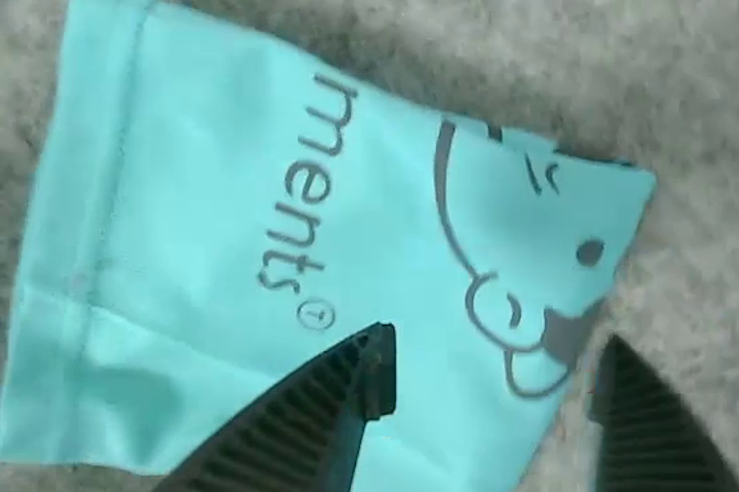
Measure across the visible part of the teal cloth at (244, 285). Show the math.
Actual size ≈ 18.0 cm
Opposite edges: (28, 212), (562, 394)
Apparent size = √((562 - 28)² + (394 - 212)²) = 564 px
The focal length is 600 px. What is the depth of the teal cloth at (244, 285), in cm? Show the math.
Distance = focal length × actual size / apparent size = 600 × 18.0 / 564 = 19.1 cm
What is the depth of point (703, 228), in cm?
19.6
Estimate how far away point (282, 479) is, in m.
0.087
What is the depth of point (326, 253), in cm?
19.3
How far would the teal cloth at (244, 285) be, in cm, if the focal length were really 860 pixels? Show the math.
Distance = focal length × actual size / apparent size = 860 × 18.0 / 564 = 27.4 cm
